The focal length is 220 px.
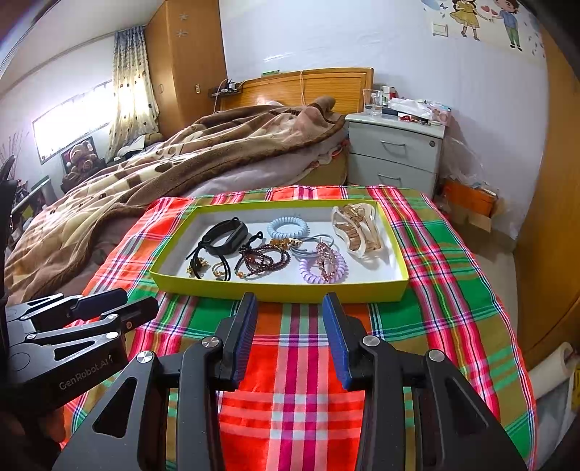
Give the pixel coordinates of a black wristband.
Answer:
(227, 232)

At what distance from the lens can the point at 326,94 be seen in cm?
112.2

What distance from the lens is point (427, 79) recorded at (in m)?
0.776

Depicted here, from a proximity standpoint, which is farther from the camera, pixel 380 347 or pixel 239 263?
pixel 239 263

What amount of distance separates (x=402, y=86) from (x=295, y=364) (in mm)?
1375

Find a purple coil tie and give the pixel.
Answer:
(307, 273)

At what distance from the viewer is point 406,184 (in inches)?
30.55

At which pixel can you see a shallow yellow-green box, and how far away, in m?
(276, 288), 0.201 m

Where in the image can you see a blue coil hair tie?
(287, 227)

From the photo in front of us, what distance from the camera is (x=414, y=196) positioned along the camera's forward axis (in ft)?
1.194

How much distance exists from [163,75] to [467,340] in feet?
8.315

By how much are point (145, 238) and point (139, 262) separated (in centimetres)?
6.2

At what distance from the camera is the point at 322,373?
15.9 centimetres

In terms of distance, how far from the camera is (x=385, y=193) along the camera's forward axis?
377mm

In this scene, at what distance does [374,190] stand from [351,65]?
1.202 meters

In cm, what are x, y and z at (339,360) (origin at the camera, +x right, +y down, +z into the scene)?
(2.0, 4.5, 7.6)

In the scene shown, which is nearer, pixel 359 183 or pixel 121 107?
pixel 359 183

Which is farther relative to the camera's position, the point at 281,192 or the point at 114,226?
the point at 114,226

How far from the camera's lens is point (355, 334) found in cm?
8.3

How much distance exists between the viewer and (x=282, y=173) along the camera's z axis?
2.264 ft

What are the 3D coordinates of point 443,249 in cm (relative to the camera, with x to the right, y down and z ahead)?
(20.6, 0.8, 24.6)
